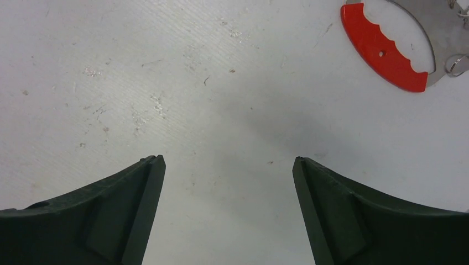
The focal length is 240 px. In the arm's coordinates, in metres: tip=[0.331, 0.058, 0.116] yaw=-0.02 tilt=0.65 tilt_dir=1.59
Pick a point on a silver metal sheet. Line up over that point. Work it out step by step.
Silver metal sheet: pixel (439, 28)
Going straight down, the gripper lands at: (232, 126)
Offset right in the picture ≈ 0.198 m
Offset up in the picture ≈ 0.099 m
Picture right, in the arm's axes = (cos(yaw), sin(yaw)) = (cos(-0.02), sin(-0.02)) = (1.000, -0.020)
Picture up, in the arm's axes = (-sin(yaw), cos(yaw)) = (0.020, 1.000)
Move = offset right × picture right + offset up × picture up = 0.198 × (1.000, -0.020) + 0.099 × (0.020, 1.000) = (0.200, 0.095) m
Goal = tip + move = (0.331, 0.058) + (0.200, 0.095) = (0.531, 0.153) m
Length of the move = √(0.200² + 0.095²) = 0.221 m
Lined up before moving (within 0.02 m)? 0.221 ≥ 0.02, so no
